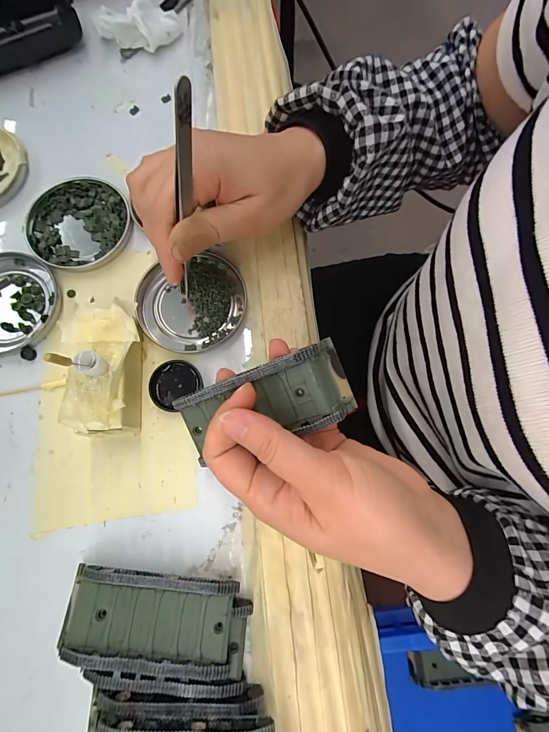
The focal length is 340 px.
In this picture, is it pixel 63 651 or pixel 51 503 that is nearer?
pixel 63 651

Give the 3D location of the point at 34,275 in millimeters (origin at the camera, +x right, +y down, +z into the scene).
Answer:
(-184, -69, 261)

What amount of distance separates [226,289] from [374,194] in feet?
0.462

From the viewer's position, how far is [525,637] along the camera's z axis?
0.160m

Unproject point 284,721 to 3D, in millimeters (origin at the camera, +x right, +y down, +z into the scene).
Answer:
(6, 197, 187)

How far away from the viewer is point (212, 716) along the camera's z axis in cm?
18.1

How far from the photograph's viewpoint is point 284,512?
0.162 metres

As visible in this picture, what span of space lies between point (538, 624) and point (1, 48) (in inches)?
22.00

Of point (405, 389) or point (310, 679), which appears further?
point (405, 389)

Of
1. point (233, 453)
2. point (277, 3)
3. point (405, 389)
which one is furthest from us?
point (277, 3)

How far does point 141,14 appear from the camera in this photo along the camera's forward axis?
29.8 centimetres

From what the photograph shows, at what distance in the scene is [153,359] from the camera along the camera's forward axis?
247mm

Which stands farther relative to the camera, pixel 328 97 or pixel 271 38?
pixel 271 38

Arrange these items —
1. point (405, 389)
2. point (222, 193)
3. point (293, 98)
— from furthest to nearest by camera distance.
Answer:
point (405, 389) → point (293, 98) → point (222, 193)

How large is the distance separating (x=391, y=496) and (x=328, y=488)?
30 millimetres

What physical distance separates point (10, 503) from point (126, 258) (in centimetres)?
19.0

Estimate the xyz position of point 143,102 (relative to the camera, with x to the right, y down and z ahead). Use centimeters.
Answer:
(-11.6, -23.3, 30.5)

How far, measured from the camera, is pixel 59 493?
0.225 meters

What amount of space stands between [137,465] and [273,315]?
0.142m

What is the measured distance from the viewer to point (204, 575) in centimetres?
21.2

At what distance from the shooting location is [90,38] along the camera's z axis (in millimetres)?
317

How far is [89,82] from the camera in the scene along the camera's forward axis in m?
0.304

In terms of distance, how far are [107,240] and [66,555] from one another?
0.739ft
